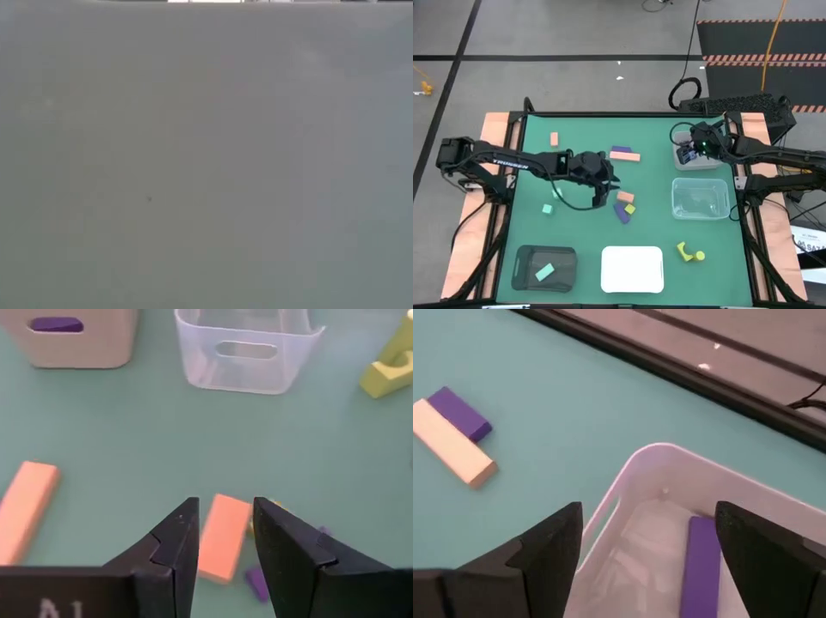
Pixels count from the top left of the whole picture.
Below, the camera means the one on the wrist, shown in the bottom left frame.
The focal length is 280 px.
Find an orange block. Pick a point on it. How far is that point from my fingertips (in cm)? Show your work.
Where the fingertips would meet: pixel (226, 514), depth ≈ 11.0 cm
Orange block: pixel (222, 534), depth ≈ 20.1 cm
Ahead = object depth − fingertip depth = 20.1 − 11.0 = 9.1 cm
Right of the fingertips ≈ 0.6 cm
Down from the fingertips ≈ 3.0 cm
Total distance = √(ahead² + right² + down²) = √(9.1² + 0.6² + 3.0²) = 9.6 cm
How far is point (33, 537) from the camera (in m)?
0.225
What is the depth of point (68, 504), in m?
0.240
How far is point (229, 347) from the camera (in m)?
0.270
